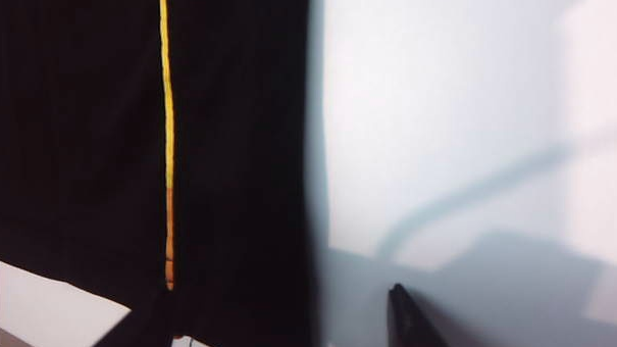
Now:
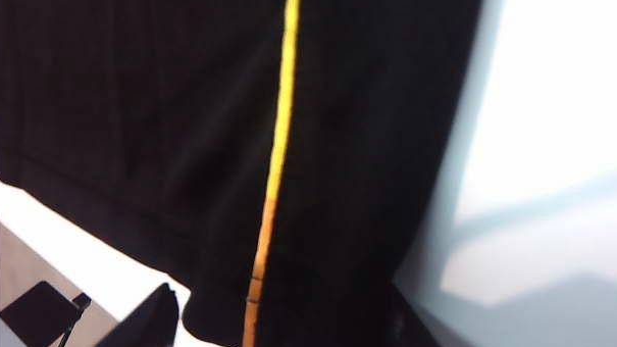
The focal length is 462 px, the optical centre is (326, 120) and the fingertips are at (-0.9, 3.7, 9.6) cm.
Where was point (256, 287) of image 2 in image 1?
[169, 267]
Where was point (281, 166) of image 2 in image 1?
[173, 157]
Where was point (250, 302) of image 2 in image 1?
[168, 282]
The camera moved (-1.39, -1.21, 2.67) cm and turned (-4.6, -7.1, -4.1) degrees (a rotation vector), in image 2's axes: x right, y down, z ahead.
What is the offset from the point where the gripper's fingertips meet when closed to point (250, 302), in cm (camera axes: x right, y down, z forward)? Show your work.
Match in image 1: (168, 282)
Lens distortion: small
Corrected for the turn = (168, 282) rotated by (4.6, 7.1, 4.1) degrees = (223, 228)
Parallax in y = 228 - 302 = -74 px
Pixels from centre = 228 - 120 = 108 px
Depth = (focal length * move down - pixels from centre * move ahead) / parallax = (462 * (-1.21) - 108 * 2.67) / (-74) = (-559.02 - 288.36) / (-74) = -847.38 / (-74) = 11.5 cm
Right of the camera = (x - centre x) * depth / focal length = (250 - 326) * 11.5 / 462 = -1.9 cm
Down from the camera = (y - centre y) * depth / focal length = (302 - 120) * 11.5 / 462 = 4.5 cm
From the fingertips = (right, down, depth) - fingertips = (-1.9, 4.5, 11.5) - (-0.9, 3.7, 9.6) = (-1.0, 0.8, 1.9) cm
Would closing now pinch that exact spot? maybe
